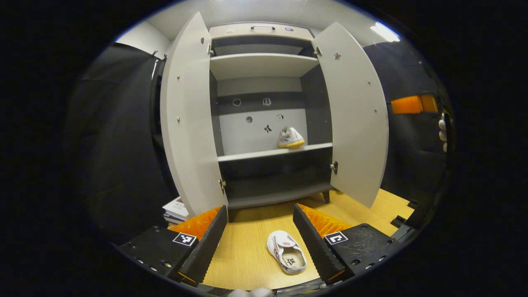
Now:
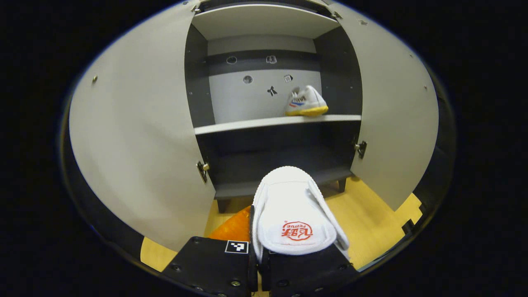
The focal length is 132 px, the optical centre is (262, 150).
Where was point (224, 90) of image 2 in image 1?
[231, 128]
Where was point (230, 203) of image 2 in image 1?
[238, 214]
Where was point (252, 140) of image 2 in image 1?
[253, 166]
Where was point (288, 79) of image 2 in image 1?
[280, 118]
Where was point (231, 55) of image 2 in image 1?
[236, 97]
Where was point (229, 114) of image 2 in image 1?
[235, 148]
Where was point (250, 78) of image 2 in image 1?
[251, 118]
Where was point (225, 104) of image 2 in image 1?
[232, 138]
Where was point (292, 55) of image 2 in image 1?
[282, 99]
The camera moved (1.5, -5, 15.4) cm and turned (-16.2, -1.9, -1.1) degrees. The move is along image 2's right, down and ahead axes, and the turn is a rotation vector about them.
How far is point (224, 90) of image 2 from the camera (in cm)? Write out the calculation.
Match in image 1: (231, 128)
Lens distortion: too large to triangulate
Depth by eye: about 42.5 cm
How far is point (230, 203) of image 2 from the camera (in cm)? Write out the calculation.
Match in image 1: (238, 214)
Lens distortion: too large to triangulate
Depth by eye: about 43.6 cm
